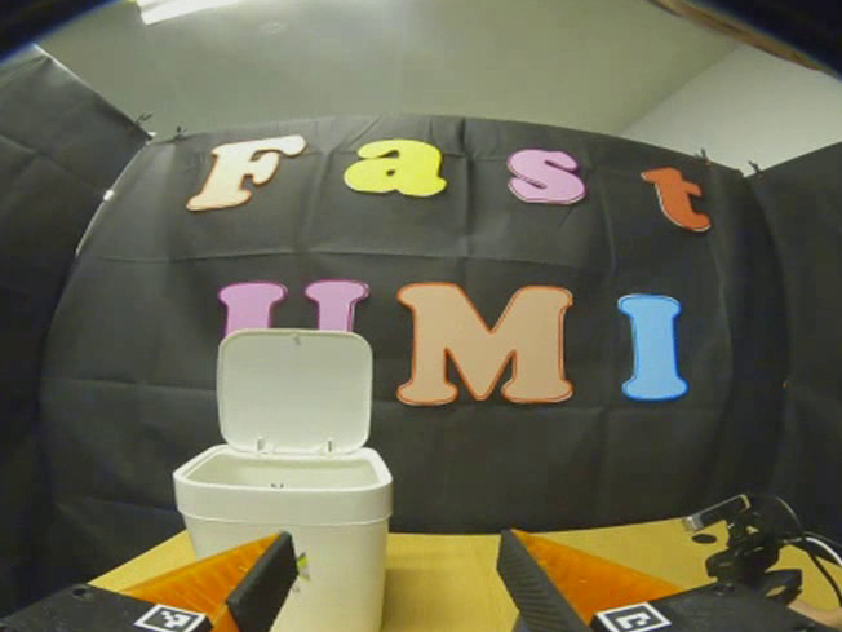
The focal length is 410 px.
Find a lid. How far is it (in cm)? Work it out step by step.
Position in the image: (296, 374)
Edge pixels: (217, 388), (371, 394)
Span in the image = √((371 - 217)² + (394 - 388)²) = 154 px
True span ≈ 20.3 cm
Distance = focal length · true span / span in the image = 410 · 20.3 / 154 = 54.0 cm
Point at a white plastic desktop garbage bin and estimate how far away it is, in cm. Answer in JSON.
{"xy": [291, 477], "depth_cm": 51.1}
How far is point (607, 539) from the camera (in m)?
0.698
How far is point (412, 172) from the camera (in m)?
0.832
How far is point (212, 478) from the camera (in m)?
0.431
